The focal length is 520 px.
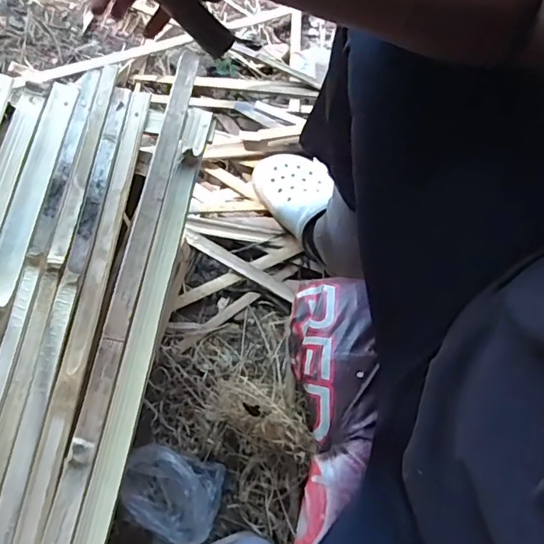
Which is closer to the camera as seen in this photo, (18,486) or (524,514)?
(524,514)

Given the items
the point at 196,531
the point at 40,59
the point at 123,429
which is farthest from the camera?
the point at 40,59

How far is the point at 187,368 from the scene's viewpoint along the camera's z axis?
0.834 m

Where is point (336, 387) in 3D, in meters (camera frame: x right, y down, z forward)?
(0.066, 0.122, 0.609)

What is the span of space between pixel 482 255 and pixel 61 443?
0.432m

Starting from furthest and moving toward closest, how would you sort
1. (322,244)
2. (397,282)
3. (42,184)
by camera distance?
(322,244), (397,282), (42,184)

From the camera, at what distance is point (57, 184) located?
52.2 cm

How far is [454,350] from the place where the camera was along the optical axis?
0.411 m

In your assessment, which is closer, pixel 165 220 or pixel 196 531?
pixel 165 220

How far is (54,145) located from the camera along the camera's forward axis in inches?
20.96

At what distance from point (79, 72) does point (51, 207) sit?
0.497 metres

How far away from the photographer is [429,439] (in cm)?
40.0

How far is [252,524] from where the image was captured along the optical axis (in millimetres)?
775

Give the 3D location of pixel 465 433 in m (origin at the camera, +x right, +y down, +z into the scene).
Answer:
(0.120, 0.100, 0.368)

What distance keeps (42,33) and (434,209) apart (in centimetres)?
89.7

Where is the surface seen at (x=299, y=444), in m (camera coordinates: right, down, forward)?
(0.029, 0.219, 0.721)

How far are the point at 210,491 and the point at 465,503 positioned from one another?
18.08 inches

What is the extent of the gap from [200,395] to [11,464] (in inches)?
15.49

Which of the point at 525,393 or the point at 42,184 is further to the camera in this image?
the point at 42,184

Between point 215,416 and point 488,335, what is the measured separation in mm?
485

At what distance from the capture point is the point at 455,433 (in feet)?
1.237

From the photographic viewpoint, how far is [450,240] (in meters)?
0.547

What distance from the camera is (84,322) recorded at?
487 millimetres
